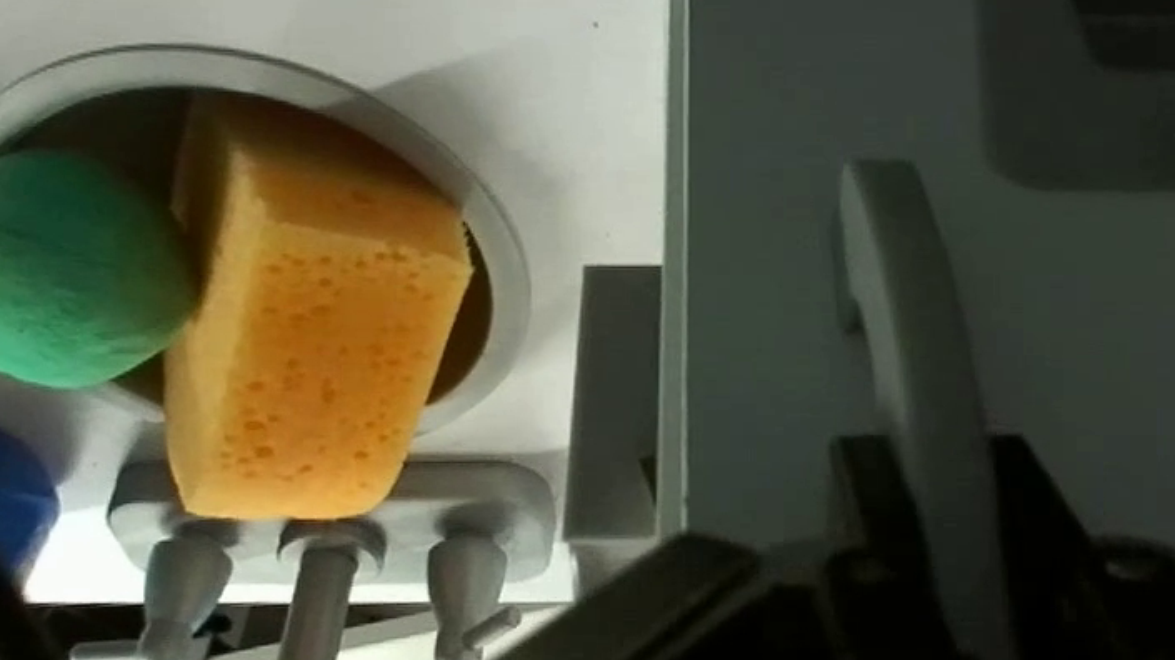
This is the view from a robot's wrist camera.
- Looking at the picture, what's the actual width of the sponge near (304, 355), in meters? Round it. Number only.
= 0.07
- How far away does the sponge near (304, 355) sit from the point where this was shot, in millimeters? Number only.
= 332
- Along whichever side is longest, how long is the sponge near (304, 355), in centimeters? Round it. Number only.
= 12
